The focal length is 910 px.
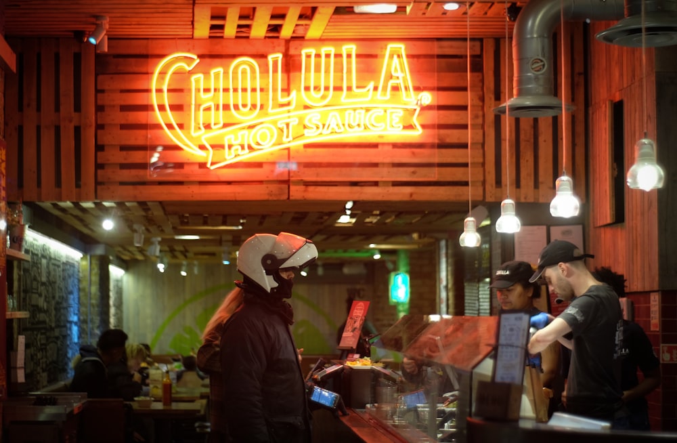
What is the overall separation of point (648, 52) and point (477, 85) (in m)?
1.91

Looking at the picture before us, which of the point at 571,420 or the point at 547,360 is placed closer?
the point at 571,420

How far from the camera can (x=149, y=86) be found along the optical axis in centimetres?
846

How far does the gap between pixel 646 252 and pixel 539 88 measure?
1.64 m

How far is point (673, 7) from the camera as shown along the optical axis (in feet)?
17.4

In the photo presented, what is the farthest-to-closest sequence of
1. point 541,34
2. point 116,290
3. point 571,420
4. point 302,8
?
point 116,290 → point 302,8 → point 541,34 → point 571,420

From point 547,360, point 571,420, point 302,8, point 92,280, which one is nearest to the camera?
point 571,420

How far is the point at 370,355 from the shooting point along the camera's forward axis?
7695mm

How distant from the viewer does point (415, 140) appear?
8594mm

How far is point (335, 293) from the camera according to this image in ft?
67.7

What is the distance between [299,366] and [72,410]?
10.4 feet

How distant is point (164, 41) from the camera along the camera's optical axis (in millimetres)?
8500

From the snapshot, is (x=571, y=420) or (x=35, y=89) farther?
(x=35, y=89)

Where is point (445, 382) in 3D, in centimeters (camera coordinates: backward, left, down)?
(-443, -53, 79)

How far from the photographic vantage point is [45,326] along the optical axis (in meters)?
10.2

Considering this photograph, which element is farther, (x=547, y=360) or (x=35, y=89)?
(x=35, y=89)

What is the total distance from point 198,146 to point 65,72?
142cm

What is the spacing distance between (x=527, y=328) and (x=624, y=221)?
185 inches

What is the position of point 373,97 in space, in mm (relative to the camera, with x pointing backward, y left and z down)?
(-8531, -329, -1165)

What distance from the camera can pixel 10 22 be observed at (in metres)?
7.90

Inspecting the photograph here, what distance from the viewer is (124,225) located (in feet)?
37.1

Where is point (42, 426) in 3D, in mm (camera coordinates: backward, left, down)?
(-6895, 2251, 1560)

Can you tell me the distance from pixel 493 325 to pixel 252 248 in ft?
4.71
